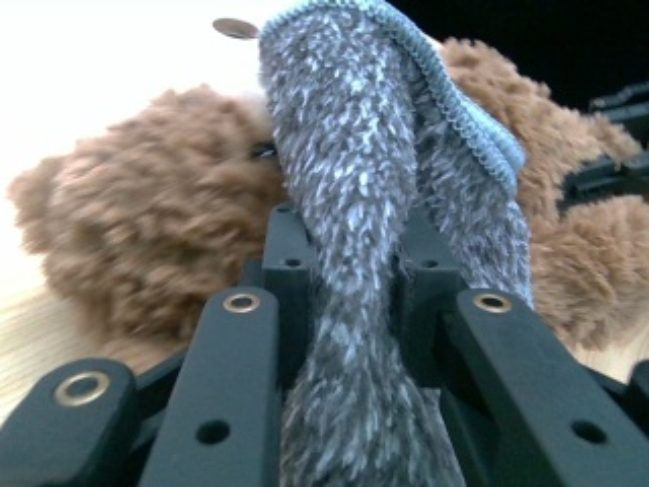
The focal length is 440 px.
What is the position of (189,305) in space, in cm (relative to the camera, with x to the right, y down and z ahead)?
(-4.6, 2.1, 14.7)

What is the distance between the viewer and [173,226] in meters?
0.140

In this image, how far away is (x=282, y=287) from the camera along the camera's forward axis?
82 mm

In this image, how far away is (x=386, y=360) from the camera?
84mm

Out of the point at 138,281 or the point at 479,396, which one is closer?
the point at 479,396

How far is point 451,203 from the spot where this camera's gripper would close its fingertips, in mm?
33

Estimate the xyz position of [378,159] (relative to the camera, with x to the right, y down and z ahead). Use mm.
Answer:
(12, -18, 97)

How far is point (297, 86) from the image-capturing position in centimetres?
10.5

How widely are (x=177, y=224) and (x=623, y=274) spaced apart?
194 millimetres

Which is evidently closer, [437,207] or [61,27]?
[437,207]

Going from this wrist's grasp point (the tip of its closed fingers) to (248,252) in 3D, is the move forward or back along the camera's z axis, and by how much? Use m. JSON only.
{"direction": "forward", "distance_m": 0.034}

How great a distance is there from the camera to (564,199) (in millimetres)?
210

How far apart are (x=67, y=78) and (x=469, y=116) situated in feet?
1.002

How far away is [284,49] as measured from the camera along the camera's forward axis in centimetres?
11.0

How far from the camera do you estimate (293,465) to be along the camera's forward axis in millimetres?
76

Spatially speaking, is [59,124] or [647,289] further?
[59,124]

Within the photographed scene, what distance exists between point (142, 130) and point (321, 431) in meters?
0.115

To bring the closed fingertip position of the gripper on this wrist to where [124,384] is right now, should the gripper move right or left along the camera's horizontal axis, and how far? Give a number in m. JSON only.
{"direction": "left", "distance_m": 0.030}

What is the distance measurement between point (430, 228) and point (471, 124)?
0.122 ft

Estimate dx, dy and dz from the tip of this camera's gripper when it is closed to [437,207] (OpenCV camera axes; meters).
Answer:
(0.027, -0.005, 0.009)

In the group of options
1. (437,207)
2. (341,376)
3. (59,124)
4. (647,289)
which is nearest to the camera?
(341,376)

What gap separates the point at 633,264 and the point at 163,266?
0.668 feet

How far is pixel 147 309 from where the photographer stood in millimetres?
147

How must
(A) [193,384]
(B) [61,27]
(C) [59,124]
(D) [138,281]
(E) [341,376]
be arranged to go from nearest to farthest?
(A) [193,384], (E) [341,376], (D) [138,281], (C) [59,124], (B) [61,27]

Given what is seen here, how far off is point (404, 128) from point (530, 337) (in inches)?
2.21

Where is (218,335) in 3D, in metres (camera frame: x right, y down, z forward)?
(-0.016, 0.014, 0.067)

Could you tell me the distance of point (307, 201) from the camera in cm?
9.7
